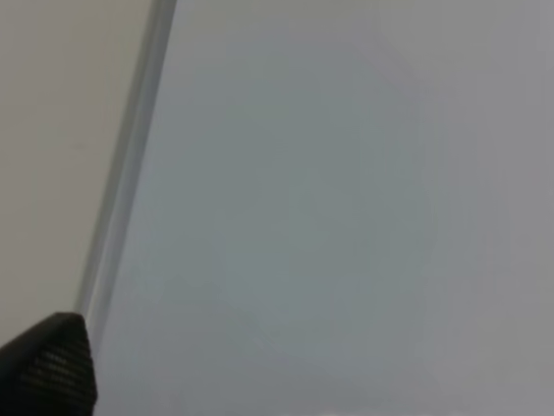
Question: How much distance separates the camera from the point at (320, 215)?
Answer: Approximately 41.6 cm

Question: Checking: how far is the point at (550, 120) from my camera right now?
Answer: Approximately 43.2 cm

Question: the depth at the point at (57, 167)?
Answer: Approximately 44.0 cm

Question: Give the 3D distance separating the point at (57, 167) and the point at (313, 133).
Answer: Approximately 18.8 cm

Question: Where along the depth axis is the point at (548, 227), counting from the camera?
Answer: Approximately 40.2 cm

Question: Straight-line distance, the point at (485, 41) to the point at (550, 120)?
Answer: Approximately 8.0 cm

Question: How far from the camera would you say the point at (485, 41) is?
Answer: Approximately 46.2 cm

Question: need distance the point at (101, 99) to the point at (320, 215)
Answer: Approximately 19.2 cm

